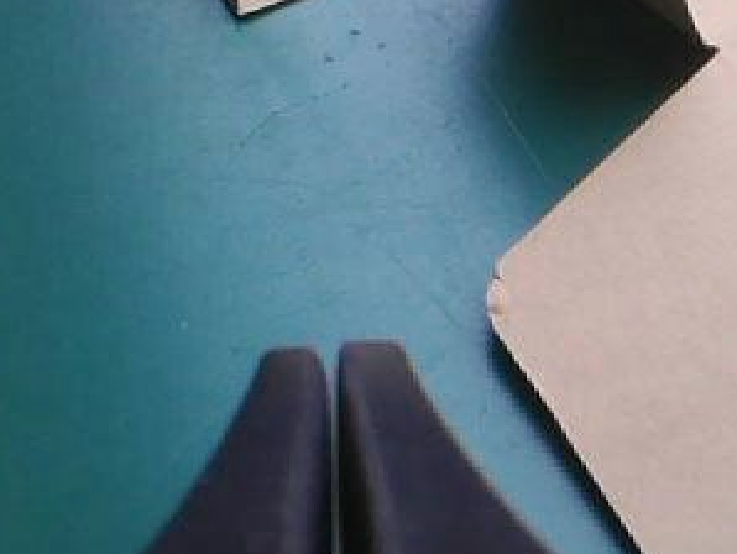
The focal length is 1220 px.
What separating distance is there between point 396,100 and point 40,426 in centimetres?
13.5

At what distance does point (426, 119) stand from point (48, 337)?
0.395 ft

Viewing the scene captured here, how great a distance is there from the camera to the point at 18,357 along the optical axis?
1.018 feet

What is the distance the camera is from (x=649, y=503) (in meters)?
0.279

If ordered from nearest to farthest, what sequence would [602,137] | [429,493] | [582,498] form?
[429,493]
[582,498]
[602,137]

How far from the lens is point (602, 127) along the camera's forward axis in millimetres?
343

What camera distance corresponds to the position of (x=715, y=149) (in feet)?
1.100

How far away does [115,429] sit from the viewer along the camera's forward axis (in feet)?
0.973

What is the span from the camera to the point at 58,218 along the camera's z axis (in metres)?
0.336

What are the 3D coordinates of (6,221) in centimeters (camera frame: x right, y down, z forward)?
(-10.0, -1.5, 33.6)

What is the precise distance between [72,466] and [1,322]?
4.8 cm

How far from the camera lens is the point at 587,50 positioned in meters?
0.360

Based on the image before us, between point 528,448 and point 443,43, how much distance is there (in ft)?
0.443

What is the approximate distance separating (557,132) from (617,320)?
2.47 inches

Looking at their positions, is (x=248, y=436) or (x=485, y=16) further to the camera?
(x=485, y=16)

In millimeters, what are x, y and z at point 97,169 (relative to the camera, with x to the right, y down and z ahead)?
(-77, -30, 345)

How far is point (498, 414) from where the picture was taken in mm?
293

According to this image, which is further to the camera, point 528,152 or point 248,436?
point 528,152

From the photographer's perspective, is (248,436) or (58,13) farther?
(58,13)

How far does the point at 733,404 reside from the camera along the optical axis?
11.46 inches

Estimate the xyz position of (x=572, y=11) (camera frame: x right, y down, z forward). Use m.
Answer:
(0.063, -0.081, 0.371)

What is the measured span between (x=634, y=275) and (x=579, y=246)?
16 mm

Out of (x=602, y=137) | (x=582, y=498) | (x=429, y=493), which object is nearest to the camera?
(x=429, y=493)
